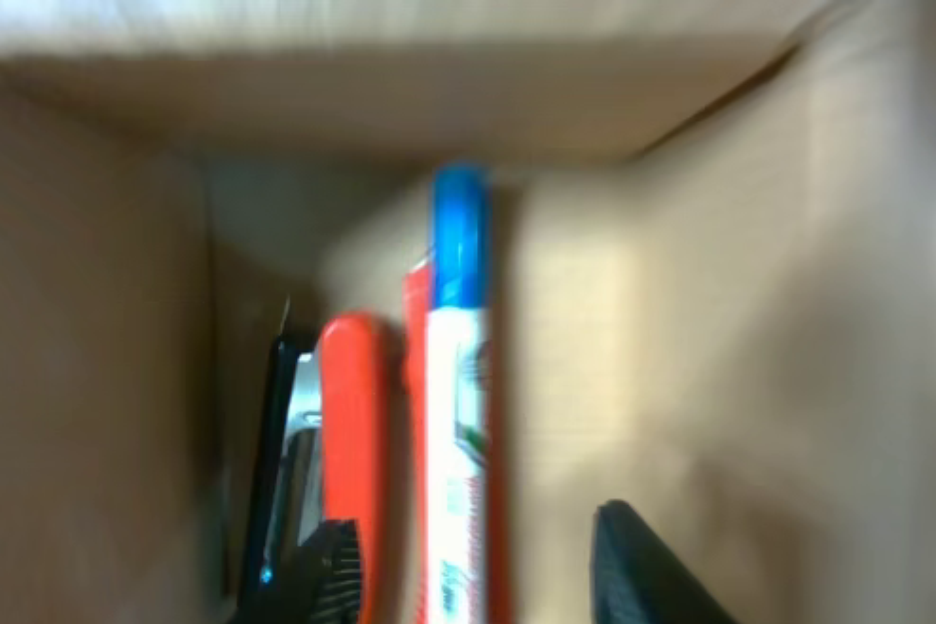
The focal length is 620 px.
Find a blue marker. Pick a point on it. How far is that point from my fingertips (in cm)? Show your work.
Where the fingertips would meet: pixel (455, 564), depth ≈ 9.5 cm
Blue marker: pixel (455, 334), depth ≈ 17.2 cm
Forward = object depth − fingertip depth = 17.2 − 9.5 = 7.7 cm
Right of the fingertips ≈ 0.0 cm
Down from the fingertips ≈ -3.6 cm
Distance = √(forward² + right² + down²) = √(7.7² + 0.0² + (-3.6)²) = 8.5 cm
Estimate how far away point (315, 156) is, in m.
0.183
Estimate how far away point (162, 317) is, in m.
0.166
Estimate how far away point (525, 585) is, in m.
0.207
